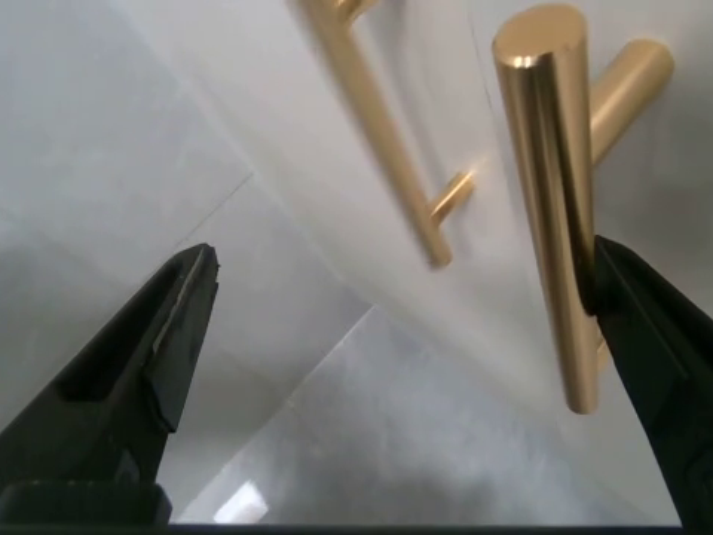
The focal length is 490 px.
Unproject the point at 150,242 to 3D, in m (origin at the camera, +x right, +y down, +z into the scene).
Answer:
(-0.235, -0.028, 0.555)

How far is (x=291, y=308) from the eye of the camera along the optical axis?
29.10 inches

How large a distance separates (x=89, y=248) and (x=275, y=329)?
0.297m

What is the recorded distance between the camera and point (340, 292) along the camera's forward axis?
2.557 feet

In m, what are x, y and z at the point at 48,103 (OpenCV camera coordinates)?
(-0.278, -0.148, 0.437)

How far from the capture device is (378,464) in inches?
29.29

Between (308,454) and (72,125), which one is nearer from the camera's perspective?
(72,125)

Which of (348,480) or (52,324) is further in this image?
(348,480)

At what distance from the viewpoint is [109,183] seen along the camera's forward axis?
1.635ft

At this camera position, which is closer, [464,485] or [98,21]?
[98,21]

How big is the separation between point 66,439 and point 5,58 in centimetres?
46.8

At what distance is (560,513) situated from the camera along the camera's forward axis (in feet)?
1.928

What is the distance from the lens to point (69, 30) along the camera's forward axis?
0.419 m

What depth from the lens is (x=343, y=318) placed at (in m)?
0.819

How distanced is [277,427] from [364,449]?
0.188 meters

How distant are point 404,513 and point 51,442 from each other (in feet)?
2.347

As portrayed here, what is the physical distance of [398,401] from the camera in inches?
30.09
